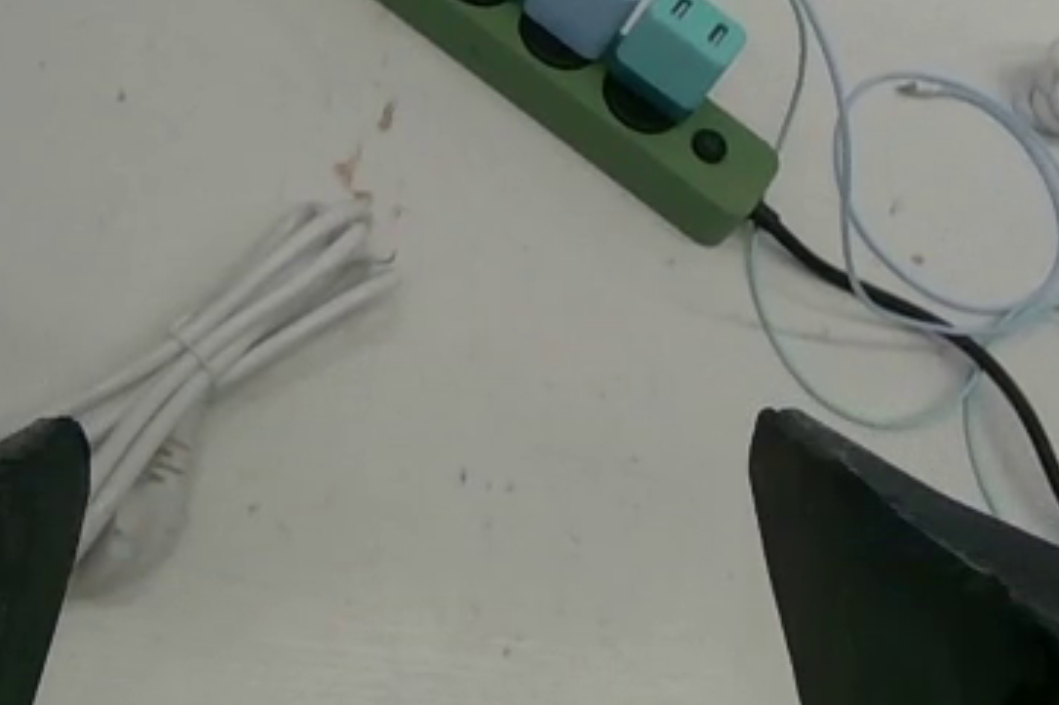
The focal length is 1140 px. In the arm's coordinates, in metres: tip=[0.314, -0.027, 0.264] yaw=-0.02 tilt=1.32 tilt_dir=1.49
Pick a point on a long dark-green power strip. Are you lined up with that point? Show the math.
Long dark-green power strip: at (703, 174)
Spot straight below the gripper: (242, 661)
Offset right in the picture ≈ 0.170 m
Offset up in the picture ≈ 0.195 m
Picture right, in the arm's axes = (cos(yaw), sin(yaw)) = (cos(-0.02), sin(-0.02)) = (1.000, -0.020)
Picture up, in the arm's axes = (-sin(yaw), cos(yaw)) = (0.020, 1.000)
Move = offset right × picture right + offset up × picture up = 0.170 × (1.000, -0.020) + 0.195 × (0.020, 1.000) = (0.174, 0.192) m
New position = tip + move = (0.314, -0.027) + (0.174, 0.192) = (0.488, 0.165) m
Distance to move = √(0.174² + 0.192²) = 0.259 m
Lined up (within 0.02 m)? 0.259 ≥ 0.02, so no
